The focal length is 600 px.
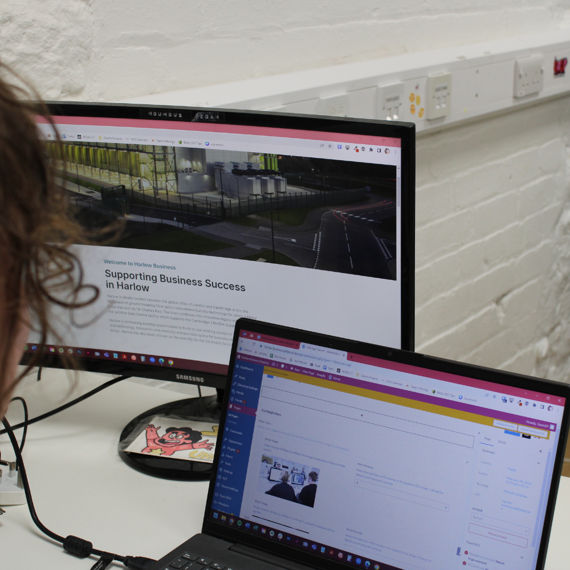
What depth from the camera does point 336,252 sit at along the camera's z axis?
74cm

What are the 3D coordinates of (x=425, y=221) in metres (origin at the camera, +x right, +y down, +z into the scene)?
(0.40, -0.18, 1.71)

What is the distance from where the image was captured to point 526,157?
2045mm

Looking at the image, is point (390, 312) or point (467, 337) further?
point (467, 337)

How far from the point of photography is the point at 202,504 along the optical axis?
0.75m

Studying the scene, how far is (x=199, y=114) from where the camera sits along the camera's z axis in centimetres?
75

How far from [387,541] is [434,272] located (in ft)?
4.19

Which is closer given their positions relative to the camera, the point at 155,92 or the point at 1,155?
the point at 1,155

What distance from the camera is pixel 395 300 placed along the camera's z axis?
2.39ft

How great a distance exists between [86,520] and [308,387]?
32 cm

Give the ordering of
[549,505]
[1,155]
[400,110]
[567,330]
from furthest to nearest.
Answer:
[567,330], [400,110], [549,505], [1,155]

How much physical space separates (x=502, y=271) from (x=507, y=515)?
1598mm

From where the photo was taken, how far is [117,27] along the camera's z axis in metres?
1.10

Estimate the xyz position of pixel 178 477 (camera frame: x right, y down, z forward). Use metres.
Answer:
(-0.14, 0.25, 0.79)

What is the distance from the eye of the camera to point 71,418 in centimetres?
93

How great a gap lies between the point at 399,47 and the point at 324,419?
1.27 m

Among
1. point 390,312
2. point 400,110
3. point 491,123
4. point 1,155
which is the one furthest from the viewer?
point 491,123

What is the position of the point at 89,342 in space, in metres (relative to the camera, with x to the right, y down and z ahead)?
(-0.28, 0.08, 0.87)

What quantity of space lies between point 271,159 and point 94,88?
52cm

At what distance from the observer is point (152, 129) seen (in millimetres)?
774

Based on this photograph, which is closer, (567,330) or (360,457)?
(360,457)

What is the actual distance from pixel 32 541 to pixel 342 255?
49cm

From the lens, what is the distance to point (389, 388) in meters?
0.61
